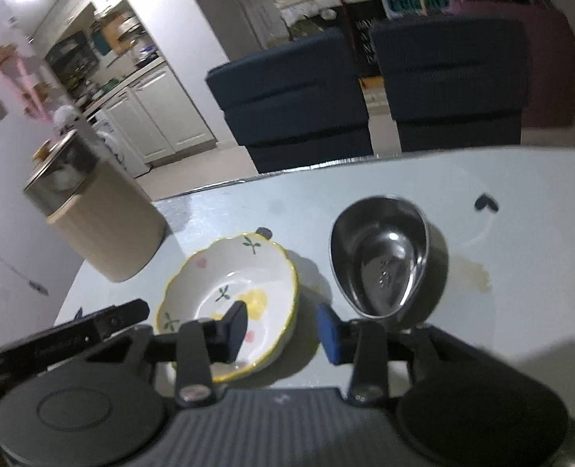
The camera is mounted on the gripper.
the spot at (x=109, y=115) z distance from camera = 2.0m
which farther the spot at (x=286, y=16) vs the spot at (x=179, y=134) = the spot at (x=179, y=134)
nearest to cam (the spot at (x=437, y=211)|the spot at (x=322, y=100)) = the spot at (x=437, y=211)
camera-to-spot at (x=115, y=33) distance = 1.8m
the spot at (x=270, y=192) camera depth = 0.4m
